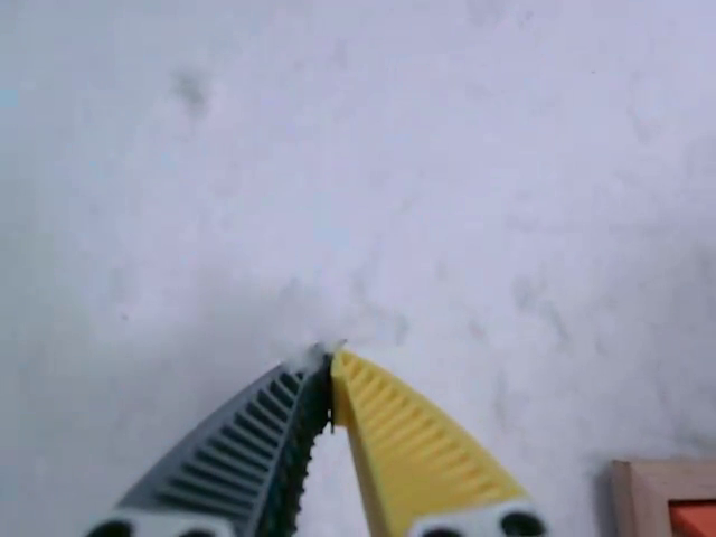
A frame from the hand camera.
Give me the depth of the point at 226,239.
15.2 centimeters
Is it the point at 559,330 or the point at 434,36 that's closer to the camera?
The point at 559,330
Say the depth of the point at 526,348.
15.0 centimeters
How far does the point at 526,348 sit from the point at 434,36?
11.2 centimeters
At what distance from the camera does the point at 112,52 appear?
16.7 centimeters
